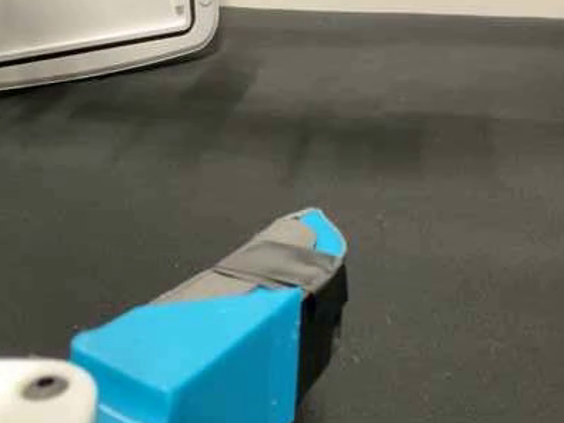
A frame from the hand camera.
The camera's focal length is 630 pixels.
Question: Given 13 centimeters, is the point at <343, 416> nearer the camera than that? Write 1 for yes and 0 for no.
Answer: 0

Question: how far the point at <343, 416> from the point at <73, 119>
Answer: about 34.2 centimeters

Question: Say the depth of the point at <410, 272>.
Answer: about 34.0 centimeters

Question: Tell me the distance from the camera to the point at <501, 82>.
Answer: about 56.8 centimeters

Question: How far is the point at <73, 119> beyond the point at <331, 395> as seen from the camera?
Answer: about 22.9 centimeters

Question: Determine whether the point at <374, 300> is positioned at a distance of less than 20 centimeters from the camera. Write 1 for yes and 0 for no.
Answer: 0

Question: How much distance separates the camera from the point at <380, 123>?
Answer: about 49.5 centimeters

